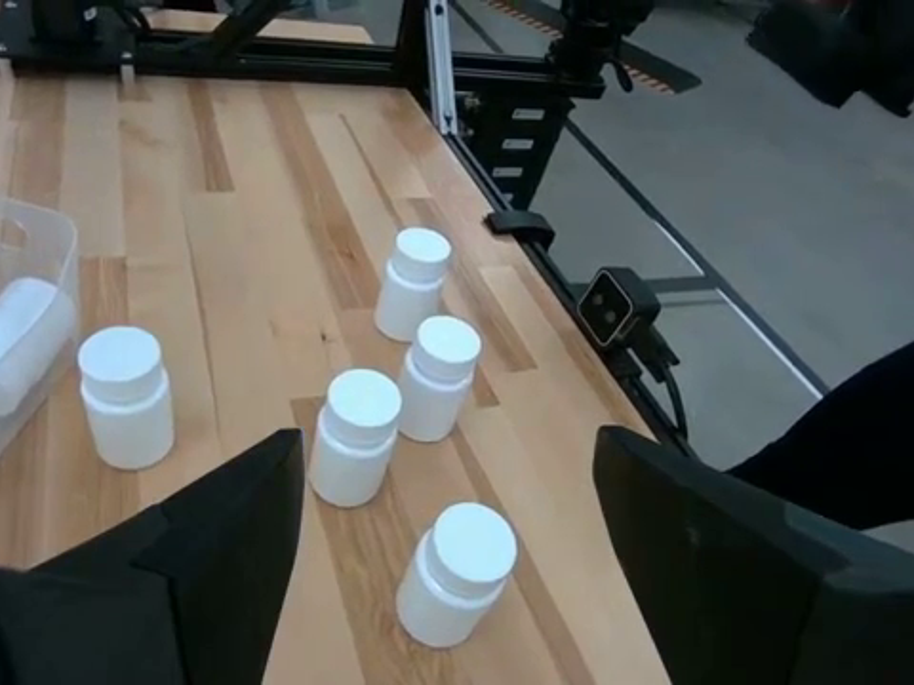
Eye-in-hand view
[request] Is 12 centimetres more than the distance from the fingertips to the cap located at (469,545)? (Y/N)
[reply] N.
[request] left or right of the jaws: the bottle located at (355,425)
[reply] left
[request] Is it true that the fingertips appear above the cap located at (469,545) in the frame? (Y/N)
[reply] Y.
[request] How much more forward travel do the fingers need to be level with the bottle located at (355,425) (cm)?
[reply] 15.9
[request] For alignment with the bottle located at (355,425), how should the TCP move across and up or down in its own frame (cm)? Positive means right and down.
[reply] [-3.2, 7.5]
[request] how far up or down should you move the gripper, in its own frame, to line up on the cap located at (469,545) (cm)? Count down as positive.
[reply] 10.6
